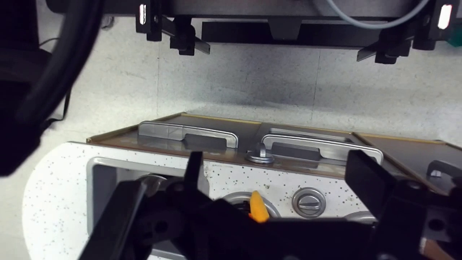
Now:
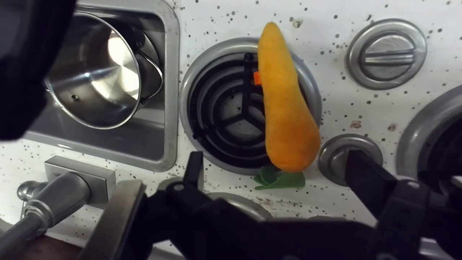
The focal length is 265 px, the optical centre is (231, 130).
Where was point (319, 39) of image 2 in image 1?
[278, 194]
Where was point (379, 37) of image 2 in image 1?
[304, 196]
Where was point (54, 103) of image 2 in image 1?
hidden
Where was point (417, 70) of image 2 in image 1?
[323, 210]
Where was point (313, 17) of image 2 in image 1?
[274, 184]
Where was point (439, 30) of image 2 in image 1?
[328, 193]
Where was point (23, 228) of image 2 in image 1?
out of view
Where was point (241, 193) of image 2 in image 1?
out of view
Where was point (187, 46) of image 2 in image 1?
[213, 194]
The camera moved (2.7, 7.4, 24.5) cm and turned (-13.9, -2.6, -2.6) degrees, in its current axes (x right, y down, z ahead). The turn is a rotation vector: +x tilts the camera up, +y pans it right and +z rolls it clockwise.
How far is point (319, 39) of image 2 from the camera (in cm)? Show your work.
In image 1: (278, 194)
Lens distortion: small
Without the rotation = (278, 194) rotated by (13.9, 2.6, 2.6) degrees = (288, 131)
Parallax in y = 131 - 39 = 92 px
Pixels from centre = 131 - 130 = 1 px
Depth = (focal length × move down - pixels from centre × move ahead) / parallax = (265 × 7.4 - 1 × 24.5) / 92 = (1961 - 24.5) / 92 = 1936.5 / 92 = 21.0 cm
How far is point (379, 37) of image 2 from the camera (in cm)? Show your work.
In image 1: (304, 196)
Lens distortion: small
Without the rotation = (304, 196) rotated by (13.9, 2.6, 2.6) degrees = (313, 134)
Parallax in y = 134 - 37 = 97 px
Pixels from centre = 134 - 130 = 4 px
Depth = (focal length × move down - pixels from centre × move ahead) / parallax = (265 × 7.4 - 4 × 24.5) / 97 = (1961 - 98) / 97 = 1863 / 97 = 19.2 cm
